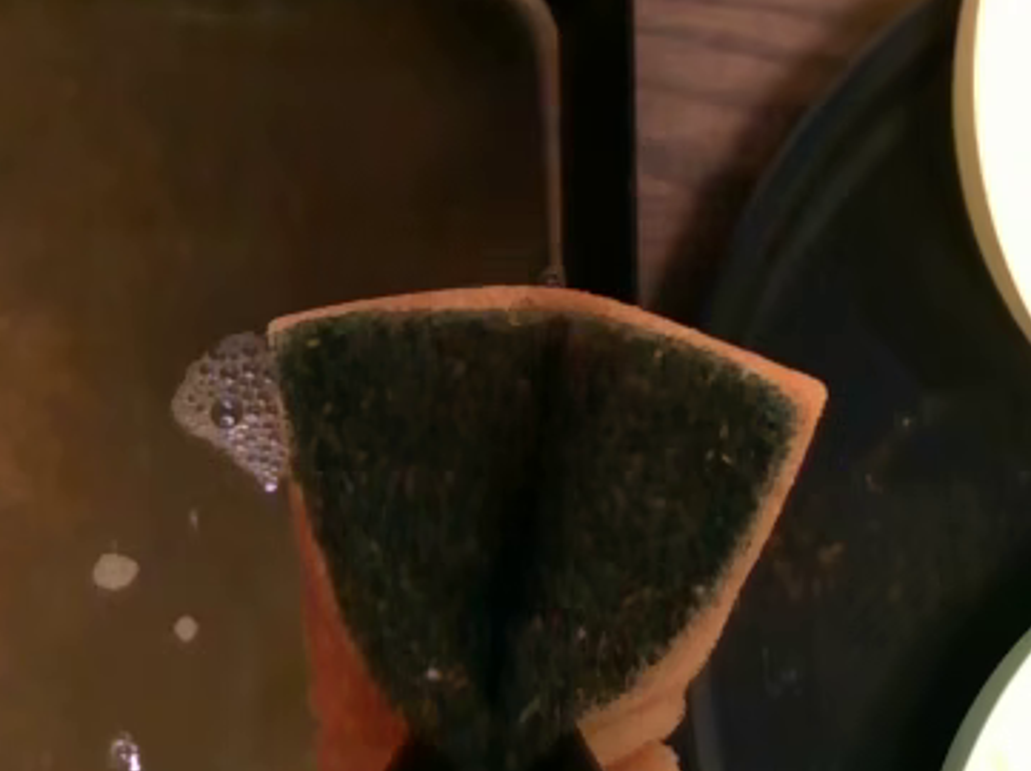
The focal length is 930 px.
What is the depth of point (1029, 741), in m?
0.209
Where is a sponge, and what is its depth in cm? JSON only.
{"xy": [549, 449], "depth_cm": 8.6}
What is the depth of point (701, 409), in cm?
8.4
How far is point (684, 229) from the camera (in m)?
0.216
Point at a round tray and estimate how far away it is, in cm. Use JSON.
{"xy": [981, 495], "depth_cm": 21.9}
